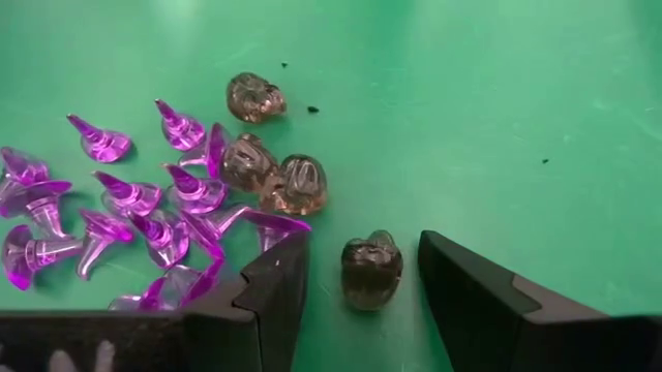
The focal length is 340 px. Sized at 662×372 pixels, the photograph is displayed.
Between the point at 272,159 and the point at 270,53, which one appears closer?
the point at 272,159

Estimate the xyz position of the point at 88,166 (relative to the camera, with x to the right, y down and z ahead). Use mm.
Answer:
(-103, -9, 139)

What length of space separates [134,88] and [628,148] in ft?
0.689

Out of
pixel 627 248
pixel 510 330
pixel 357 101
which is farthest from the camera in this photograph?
pixel 357 101

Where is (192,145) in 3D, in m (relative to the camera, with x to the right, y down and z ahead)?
(-0.058, -0.018, 0.139)

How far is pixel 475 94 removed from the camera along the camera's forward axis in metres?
0.142

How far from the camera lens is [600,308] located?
10.3 cm

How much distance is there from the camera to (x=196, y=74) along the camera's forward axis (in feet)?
0.519

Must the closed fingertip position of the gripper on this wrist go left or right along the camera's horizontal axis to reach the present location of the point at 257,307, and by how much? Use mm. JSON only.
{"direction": "left", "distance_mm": 24}

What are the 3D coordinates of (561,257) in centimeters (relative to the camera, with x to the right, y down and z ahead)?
(7.5, 2.3, 11.0)

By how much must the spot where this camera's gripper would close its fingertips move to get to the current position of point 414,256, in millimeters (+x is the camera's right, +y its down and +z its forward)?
(17, 5, 5)

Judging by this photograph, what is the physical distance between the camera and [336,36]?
163 mm

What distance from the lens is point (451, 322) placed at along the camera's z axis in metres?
0.083

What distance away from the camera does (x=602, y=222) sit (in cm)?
11.4

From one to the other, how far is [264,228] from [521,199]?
0.093 metres

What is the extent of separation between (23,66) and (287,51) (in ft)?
0.445

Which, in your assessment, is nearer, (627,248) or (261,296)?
(261,296)

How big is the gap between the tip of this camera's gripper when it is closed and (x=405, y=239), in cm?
1.6

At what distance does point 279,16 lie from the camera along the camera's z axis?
0.173 m

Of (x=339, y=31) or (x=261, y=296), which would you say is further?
(x=339, y=31)

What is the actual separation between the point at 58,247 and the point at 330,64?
0.430 ft

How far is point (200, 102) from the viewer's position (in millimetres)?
151

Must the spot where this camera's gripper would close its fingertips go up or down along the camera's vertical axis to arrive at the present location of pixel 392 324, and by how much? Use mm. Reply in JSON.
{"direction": "down", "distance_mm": 25}

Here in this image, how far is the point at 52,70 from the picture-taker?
0.547 feet

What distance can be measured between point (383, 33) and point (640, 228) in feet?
0.423

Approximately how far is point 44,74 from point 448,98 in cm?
19.5

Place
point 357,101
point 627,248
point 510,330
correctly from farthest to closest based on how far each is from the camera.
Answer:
1. point 357,101
2. point 627,248
3. point 510,330
